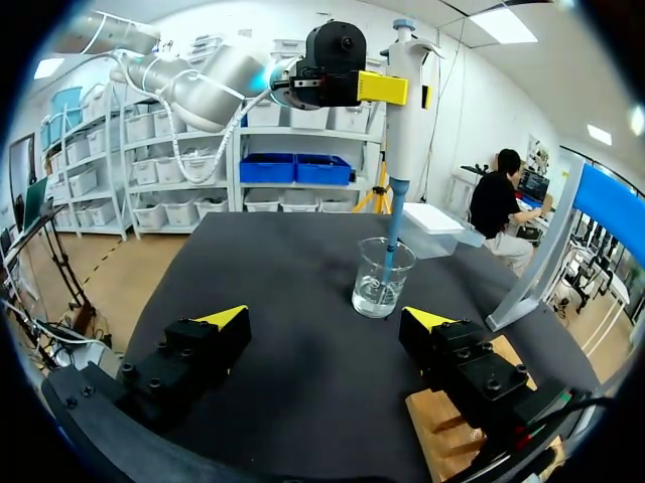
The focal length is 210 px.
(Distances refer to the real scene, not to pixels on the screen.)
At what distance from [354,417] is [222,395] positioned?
0.120 metres

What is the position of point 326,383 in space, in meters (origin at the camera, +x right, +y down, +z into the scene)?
(-0.001, 0.140, 0.165)

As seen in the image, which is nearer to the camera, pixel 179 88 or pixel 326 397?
pixel 326 397

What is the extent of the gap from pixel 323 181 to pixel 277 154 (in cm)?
68.2

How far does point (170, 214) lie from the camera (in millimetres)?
1550

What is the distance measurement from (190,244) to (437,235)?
17.96 inches

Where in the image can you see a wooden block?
(454, 443)

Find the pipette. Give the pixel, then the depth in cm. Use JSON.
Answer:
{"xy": [408, 101], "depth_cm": 13.2}

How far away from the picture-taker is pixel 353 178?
175.8 centimetres

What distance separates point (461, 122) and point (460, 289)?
2.724 m

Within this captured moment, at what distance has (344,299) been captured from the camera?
0.271 meters

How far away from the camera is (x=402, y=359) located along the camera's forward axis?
0.625 ft

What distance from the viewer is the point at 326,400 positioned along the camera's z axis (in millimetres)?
148

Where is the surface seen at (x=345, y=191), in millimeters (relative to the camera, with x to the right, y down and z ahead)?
(187, -439, 2110)

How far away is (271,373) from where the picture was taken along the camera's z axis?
16.7 centimetres

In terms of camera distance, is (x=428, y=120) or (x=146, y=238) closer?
(x=146, y=238)

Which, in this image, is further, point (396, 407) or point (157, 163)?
point (157, 163)

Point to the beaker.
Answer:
(383, 281)

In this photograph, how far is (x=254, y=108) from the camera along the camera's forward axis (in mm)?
1287

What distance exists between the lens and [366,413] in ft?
0.450
